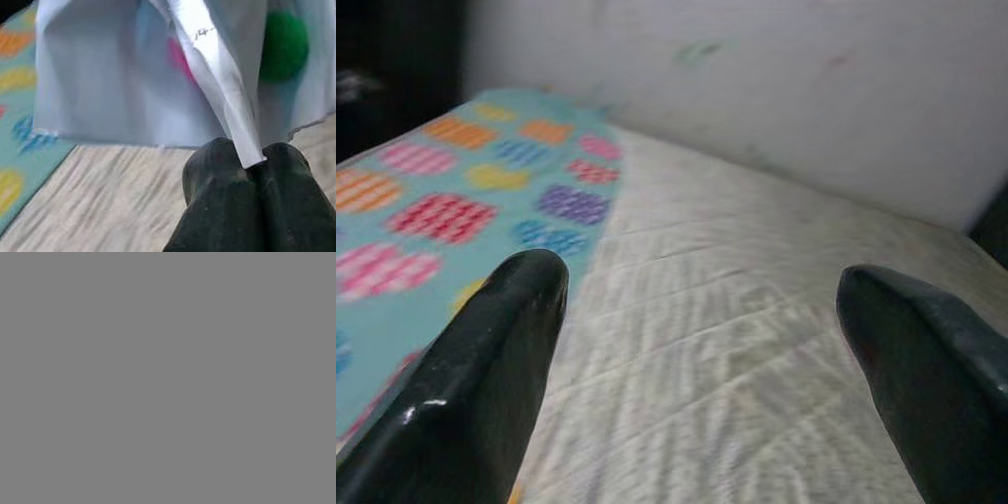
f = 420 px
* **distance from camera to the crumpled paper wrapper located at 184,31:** 10.7 cm
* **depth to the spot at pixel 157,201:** 63.5 cm
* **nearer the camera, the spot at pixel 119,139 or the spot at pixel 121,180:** the spot at pixel 119,139
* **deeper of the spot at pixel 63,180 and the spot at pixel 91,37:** the spot at pixel 63,180
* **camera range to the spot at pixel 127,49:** 13.0 cm
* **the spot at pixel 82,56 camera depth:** 12.6 cm
